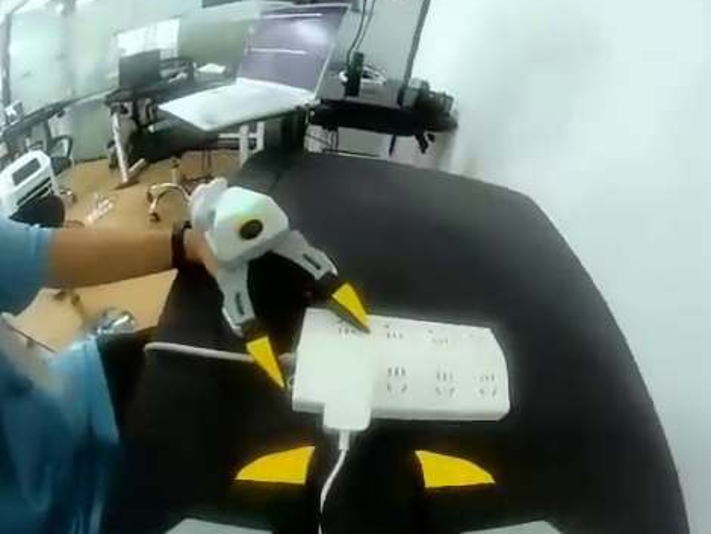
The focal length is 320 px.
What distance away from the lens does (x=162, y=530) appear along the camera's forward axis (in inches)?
5.82

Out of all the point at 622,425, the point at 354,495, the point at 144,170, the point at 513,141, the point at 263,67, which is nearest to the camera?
the point at 354,495

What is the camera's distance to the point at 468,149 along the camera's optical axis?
3.784 feet

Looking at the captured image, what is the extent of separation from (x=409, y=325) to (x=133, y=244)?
327mm

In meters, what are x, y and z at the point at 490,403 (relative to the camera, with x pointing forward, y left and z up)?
(0.251, -0.123, -0.121)

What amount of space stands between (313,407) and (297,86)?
0.657 m

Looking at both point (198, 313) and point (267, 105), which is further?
point (267, 105)

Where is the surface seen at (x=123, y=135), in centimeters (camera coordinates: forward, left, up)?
(191.9, 185.8, 113.1)

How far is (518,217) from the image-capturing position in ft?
2.027

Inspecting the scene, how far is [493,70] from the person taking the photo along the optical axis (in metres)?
0.931

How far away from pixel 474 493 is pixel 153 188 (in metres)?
2.377

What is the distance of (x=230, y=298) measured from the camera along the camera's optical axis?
283 mm

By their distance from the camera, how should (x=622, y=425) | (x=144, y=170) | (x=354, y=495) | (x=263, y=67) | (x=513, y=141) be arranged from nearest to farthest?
(x=354, y=495) → (x=622, y=425) → (x=263, y=67) → (x=513, y=141) → (x=144, y=170)

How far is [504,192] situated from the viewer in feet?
2.331

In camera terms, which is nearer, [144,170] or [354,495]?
[354,495]

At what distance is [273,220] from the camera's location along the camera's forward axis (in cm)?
28.4

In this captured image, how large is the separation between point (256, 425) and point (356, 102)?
50.74 inches

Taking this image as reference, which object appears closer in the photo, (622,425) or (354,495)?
(354,495)

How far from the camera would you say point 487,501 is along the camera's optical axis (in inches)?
2.35

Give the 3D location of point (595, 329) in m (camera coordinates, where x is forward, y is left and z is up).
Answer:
(0.392, -0.377, -0.085)

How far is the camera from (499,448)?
24.3cm

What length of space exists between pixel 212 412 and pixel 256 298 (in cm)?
11.9

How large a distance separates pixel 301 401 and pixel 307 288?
11.9 centimetres
